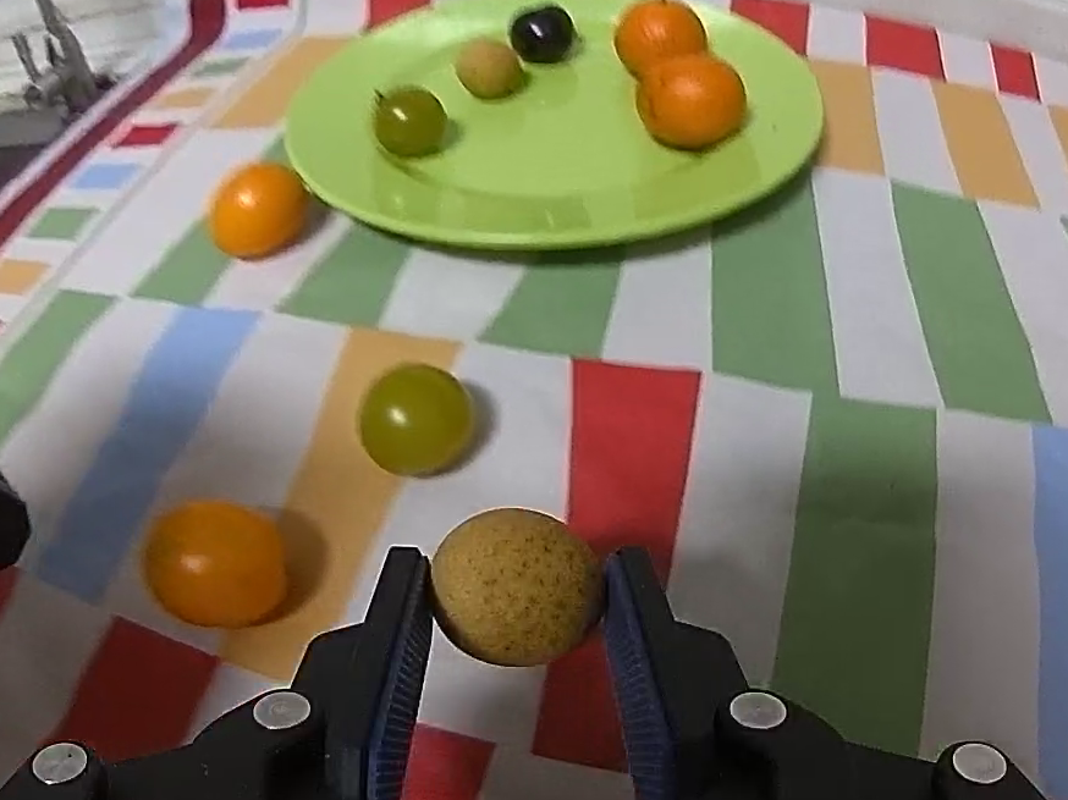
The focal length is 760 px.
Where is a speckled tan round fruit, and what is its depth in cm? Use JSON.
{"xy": [516, 583], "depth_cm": 10.8}
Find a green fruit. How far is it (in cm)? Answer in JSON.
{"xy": [407, 120], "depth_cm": 27.3}
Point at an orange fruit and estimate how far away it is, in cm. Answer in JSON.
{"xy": [210, 561], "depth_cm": 15.2}
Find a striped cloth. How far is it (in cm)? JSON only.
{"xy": [1025, 434], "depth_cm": 18.0}
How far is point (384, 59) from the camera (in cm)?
33.1
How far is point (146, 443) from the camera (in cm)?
20.6
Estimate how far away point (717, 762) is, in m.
0.07
